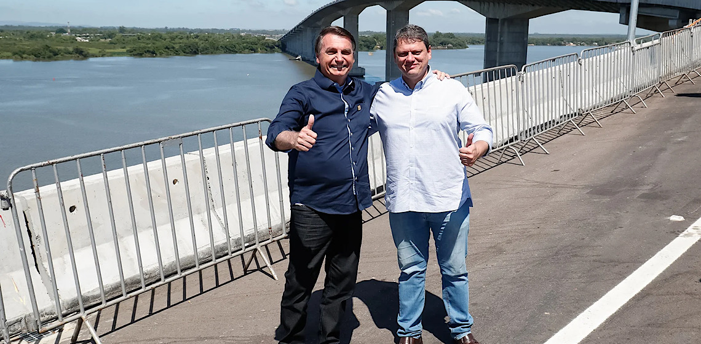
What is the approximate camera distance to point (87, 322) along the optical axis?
4344 mm

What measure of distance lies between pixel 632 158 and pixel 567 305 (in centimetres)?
515

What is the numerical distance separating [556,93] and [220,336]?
830 cm

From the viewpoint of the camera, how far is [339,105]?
3680mm

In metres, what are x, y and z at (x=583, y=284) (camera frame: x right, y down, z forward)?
(1.71, 0.83, 4.78)

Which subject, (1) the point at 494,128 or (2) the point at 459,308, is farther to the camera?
(1) the point at 494,128

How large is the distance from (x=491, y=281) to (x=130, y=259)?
2.83 m

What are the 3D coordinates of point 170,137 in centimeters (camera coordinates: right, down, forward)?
(-136, -26, 491)

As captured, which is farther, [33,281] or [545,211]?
[545,211]

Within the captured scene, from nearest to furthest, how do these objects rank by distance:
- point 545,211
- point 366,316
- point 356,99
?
point 356,99, point 366,316, point 545,211

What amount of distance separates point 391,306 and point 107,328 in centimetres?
202

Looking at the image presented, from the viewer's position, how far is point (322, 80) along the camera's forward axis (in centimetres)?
366

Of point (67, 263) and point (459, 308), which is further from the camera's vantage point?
point (67, 263)

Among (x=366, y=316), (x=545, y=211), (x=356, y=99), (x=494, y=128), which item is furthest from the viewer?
(x=494, y=128)

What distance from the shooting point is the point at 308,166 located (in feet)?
12.0

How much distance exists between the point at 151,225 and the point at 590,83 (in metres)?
9.02

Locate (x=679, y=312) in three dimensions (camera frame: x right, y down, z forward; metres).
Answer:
(2.15, 0.93, 4.27)

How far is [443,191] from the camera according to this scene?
146 inches

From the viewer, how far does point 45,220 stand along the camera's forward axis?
15.3 feet

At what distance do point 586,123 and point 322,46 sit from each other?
9.49 metres

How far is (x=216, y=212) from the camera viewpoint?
19.4ft

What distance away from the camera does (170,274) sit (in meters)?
5.44

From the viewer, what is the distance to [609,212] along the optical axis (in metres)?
6.54
